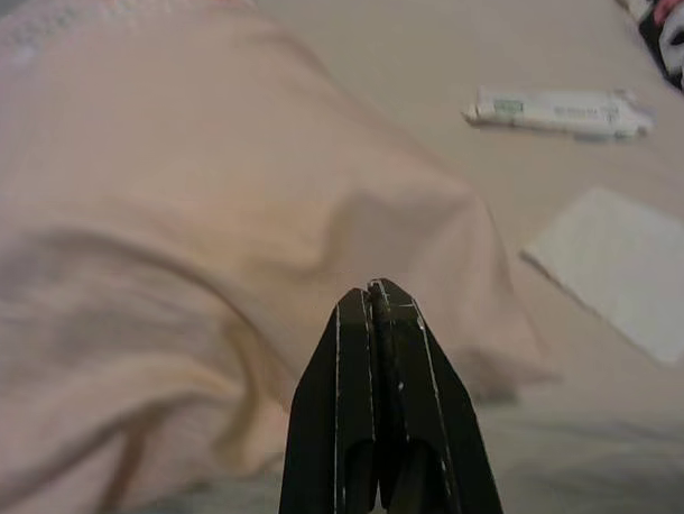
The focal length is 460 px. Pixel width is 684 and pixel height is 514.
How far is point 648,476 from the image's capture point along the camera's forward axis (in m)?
0.276

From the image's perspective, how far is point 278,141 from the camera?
247 mm

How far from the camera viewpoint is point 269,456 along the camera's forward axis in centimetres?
28.5

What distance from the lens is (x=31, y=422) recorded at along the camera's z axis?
9.58 inches

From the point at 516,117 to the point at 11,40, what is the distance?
1.356 ft

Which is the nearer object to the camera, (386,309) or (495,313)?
(386,309)

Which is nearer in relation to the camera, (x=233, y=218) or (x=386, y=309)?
(x=386, y=309)

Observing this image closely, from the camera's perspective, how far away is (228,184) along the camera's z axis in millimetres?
232

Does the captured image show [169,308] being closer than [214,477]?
Yes

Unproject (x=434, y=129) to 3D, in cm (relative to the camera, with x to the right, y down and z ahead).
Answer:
(8.6, -11.7, 42.5)

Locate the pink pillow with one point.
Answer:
(202,242)

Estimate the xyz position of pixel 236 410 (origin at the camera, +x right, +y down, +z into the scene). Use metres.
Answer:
(-0.059, 0.086, 0.257)

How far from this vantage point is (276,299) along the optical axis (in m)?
0.226

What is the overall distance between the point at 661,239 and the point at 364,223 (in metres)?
0.230

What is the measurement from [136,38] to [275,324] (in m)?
0.227

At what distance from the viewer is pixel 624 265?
0.314m

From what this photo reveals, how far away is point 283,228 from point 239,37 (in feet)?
0.529

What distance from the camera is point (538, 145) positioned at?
397 millimetres
